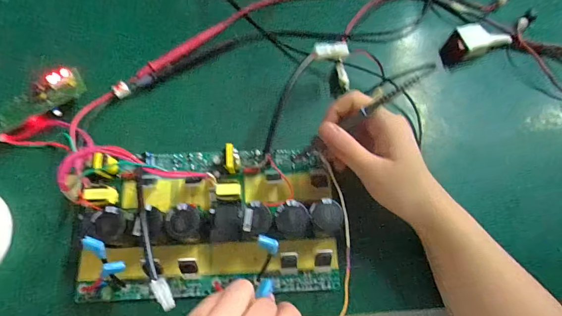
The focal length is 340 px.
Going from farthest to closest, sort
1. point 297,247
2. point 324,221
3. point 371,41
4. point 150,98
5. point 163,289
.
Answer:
point 371,41 > point 150,98 > point 297,247 > point 324,221 > point 163,289

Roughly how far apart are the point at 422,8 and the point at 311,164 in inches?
9.81

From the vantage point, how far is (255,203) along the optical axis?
11.55 inches

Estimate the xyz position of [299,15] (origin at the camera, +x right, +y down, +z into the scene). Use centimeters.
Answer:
(2.3, -17.4, 41.7)

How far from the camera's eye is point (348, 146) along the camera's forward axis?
285 mm

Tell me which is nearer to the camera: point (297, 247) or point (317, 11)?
point (297, 247)

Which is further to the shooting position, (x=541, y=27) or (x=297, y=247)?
(x=541, y=27)

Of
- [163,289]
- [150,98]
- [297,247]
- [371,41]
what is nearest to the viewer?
[163,289]

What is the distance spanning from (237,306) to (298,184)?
14.2 cm

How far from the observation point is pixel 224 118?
0.388m

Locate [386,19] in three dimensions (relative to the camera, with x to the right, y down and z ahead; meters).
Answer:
(0.130, -0.172, 0.422)

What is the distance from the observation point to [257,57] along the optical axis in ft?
1.328

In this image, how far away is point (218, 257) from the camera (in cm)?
32.5

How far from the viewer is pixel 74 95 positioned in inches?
14.24

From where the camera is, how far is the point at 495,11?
42.9cm

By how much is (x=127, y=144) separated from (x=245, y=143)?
125 millimetres

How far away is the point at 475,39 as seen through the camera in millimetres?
389

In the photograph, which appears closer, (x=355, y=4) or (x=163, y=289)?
(x=163, y=289)

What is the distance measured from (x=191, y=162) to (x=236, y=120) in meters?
0.072

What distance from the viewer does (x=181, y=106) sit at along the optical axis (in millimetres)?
384

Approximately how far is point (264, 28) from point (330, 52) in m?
0.104

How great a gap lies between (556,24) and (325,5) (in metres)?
0.291

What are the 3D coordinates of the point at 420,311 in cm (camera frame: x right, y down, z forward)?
(13.2, 14.6, 32.5)
